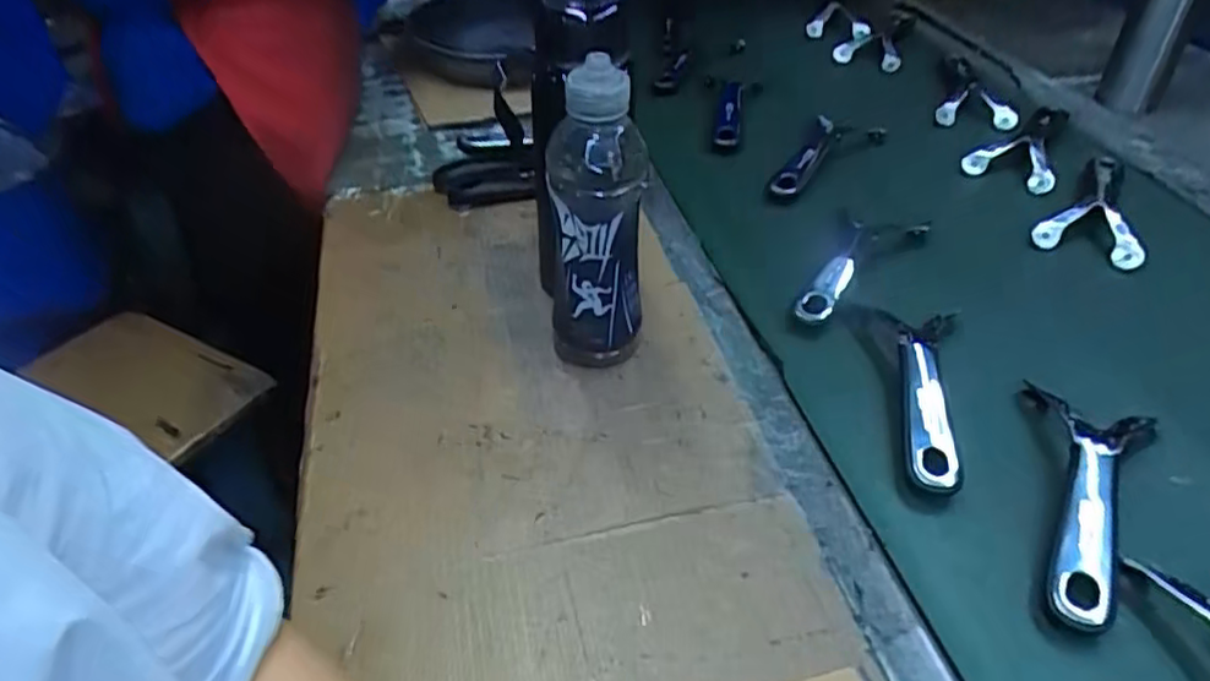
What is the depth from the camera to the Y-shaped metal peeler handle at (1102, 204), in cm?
75.4
